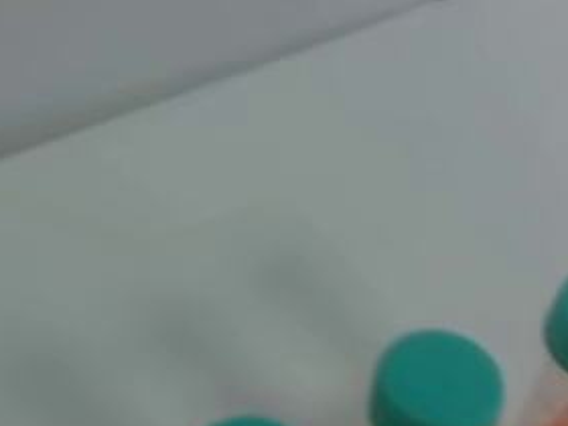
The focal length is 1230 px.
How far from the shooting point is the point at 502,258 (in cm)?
40.5

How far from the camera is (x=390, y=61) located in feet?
1.544

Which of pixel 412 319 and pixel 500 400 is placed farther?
pixel 412 319

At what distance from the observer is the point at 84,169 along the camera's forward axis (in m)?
0.419

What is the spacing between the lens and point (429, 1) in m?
0.502

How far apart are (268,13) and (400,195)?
0.290 feet

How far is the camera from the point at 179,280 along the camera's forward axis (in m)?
0.389

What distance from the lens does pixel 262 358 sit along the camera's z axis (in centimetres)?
37.0

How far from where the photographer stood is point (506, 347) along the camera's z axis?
379mm

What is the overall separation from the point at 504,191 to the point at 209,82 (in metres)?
0.116

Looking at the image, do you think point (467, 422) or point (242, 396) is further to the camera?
point (242, 396)

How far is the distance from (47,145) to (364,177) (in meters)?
0.111

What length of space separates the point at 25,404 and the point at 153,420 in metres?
0.038

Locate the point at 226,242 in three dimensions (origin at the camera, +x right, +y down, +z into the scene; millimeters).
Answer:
(-19, 10, 402)

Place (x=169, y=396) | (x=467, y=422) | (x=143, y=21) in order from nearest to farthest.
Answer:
(x=467, y=422), (x=169, y=396), (x=143, y=21)

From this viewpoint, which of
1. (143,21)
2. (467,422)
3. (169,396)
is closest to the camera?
(467,422)

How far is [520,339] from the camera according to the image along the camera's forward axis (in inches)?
15.03

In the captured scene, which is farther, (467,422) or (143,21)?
(143,21)

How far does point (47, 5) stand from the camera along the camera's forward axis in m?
0.400

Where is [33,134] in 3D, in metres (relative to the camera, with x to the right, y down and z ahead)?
(-0.089, -0.028, 0.435)

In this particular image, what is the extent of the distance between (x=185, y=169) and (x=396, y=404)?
0.208 metres

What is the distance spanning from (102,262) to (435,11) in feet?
0.591

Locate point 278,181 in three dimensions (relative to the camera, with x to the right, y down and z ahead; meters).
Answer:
(-0.002, -0.011, 0.423)
